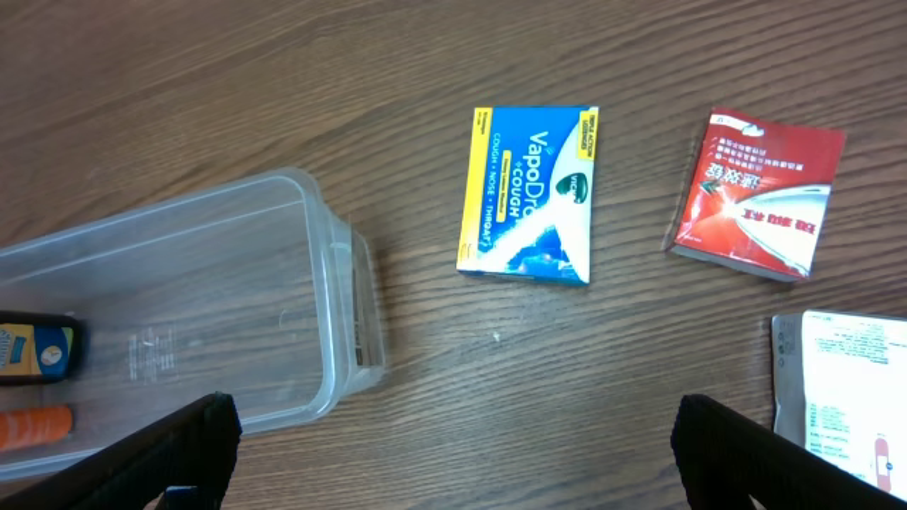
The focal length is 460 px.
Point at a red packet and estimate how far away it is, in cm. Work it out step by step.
Location: (767, 165)
Endpoints: (737, 268), (776, 123)
Size in pixels = √((776 - 737)² + (268 - 123)²) = 150 px
Real size ≈ 8.8 cm
Distance = focal length · real size / size in pixels = 460 · 8.8 / 150 = 27.0 cm
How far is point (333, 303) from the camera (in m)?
0.24
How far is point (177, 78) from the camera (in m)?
0.41
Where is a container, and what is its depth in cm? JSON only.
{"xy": [216, 282], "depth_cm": 35.8}
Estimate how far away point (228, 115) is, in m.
0.39
